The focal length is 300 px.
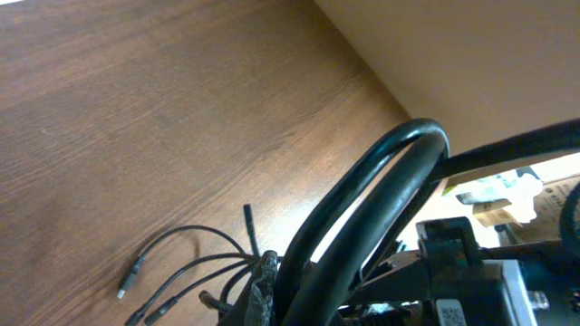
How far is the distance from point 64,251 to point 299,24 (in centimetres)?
67.1

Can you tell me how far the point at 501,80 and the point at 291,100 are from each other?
0.490 metres

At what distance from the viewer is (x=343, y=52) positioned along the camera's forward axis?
2.601ft

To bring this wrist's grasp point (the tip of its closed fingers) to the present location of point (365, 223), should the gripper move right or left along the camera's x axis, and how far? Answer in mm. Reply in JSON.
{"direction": "right", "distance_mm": 18}

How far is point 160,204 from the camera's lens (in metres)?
0.435

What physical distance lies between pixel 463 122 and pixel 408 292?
744 millimetres

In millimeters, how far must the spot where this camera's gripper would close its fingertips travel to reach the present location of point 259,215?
418

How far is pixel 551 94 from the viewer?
0.635 metres

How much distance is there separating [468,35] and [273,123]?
0.493 metres

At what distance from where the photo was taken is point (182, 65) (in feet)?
1.757

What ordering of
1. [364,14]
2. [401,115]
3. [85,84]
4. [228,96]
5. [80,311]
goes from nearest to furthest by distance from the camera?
1. [80,311]
2. [85,84]
3. [228,96]
4. [364,14]
5. [401,115]

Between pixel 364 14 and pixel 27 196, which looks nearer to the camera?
pixel 27 196

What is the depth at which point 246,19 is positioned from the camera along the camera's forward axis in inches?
25.89

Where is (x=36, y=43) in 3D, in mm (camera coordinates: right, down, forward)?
(-374, -178, 429)

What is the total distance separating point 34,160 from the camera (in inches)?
14.89

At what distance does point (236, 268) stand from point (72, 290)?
0.208 metres

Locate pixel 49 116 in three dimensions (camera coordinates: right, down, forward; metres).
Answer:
(-0.335, -0.065, 0.404)

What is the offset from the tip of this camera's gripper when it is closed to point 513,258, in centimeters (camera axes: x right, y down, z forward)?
(13.1, 2.2, 7.5)

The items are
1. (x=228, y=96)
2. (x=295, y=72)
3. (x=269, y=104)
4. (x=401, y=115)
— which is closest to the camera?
(x=228, y=96)

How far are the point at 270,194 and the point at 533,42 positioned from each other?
2.057 feet

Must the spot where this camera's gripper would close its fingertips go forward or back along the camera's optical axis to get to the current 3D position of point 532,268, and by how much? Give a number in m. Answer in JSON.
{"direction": "forward", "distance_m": 0.068}

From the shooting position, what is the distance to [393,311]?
0.202 meters

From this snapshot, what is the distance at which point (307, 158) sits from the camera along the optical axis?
601 mm

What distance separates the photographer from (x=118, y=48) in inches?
19.18

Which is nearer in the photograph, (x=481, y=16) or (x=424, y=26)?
(x=481, y=16)

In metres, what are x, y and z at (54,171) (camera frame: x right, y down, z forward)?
(-0.312, 0.011, 0.385)
